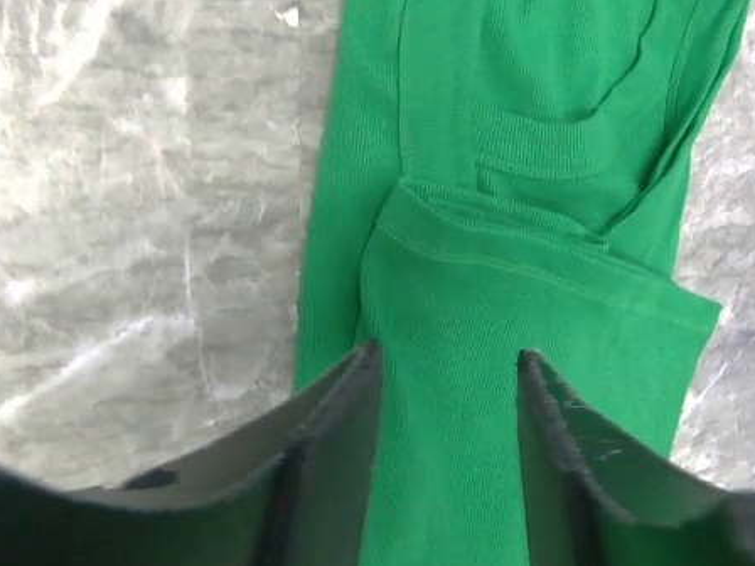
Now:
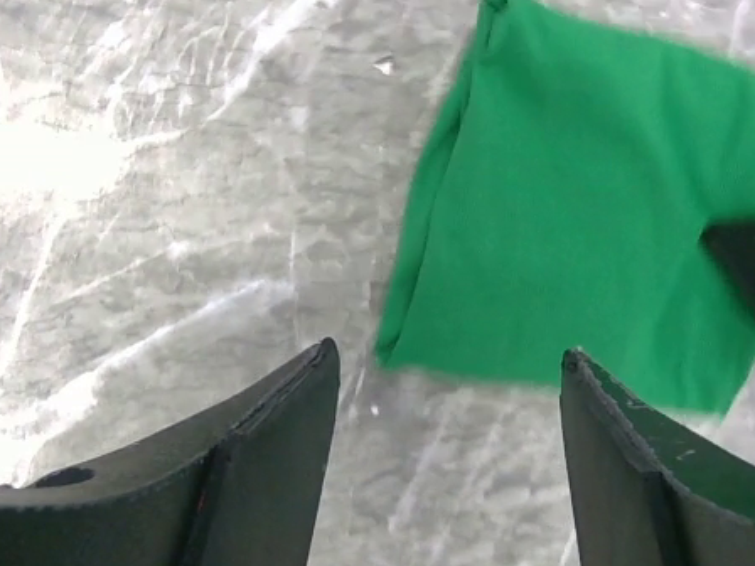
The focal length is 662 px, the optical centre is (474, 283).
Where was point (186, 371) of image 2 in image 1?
[54, 452]
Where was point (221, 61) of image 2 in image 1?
[50, 17]
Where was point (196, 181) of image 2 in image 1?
[34, 192]
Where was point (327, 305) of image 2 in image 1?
[242, 338]
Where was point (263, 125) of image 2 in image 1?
[127, 106]
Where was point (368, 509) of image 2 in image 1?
out of view
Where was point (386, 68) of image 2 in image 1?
[292, 17]
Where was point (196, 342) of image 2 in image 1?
[65, 412]
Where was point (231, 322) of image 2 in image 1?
[113, 378]
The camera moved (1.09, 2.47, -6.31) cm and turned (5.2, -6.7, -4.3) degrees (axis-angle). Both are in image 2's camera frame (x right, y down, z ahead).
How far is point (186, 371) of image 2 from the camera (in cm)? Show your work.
In image 1: (54, 452)
Lens distortion: small
With the camera's turn undone = (54, 452) rotated by (-5.2, 6.7, 4.3) degrees = (134, 476)
Shift in y = 476 - 371 = 105 px
Pixels from centre = 476 - 283 = 193 px
Depth = (focal length · move down - pixels from centre · move ahead) / shift = (662 · 2.47 - 193 · (-6.31)) / 105 = (1635.14 - (-1217.83)) / 105 = 2852.97 / 105 = 27.2 cm
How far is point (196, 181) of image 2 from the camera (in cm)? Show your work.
In image 1: (34, 192)
Lens distortion: small
With the camera's turn undone = (34, 192) rotated by (-5.2, 6.7, 4.3) degrees = (147, 229)
Shift in x = 147 - 196 = -49 px
Pixels from centre = 147 - 474 = -327 px
Depth = (focal length · move right - pixels from centre · move ahead) / shift = (662 · 1.09 - (-327) · (-6.31)) / (-49) = (721.58 - 2063.37) / (-49) = -1341.79 / (-49) = 27.4 cm
